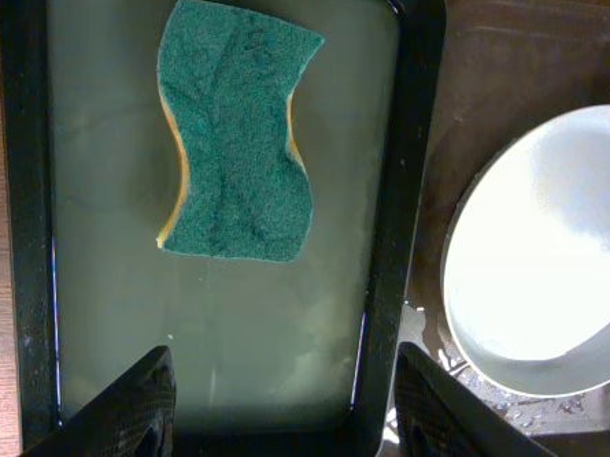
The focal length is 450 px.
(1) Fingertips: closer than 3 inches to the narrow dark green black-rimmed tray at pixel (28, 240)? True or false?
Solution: False
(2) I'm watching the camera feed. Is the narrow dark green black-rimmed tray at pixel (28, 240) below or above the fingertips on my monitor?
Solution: Above
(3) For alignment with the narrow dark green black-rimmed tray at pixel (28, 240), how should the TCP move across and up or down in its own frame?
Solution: Left 4.7 inches, down 1.2 inches
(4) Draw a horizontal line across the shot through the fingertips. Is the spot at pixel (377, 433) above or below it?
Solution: Below
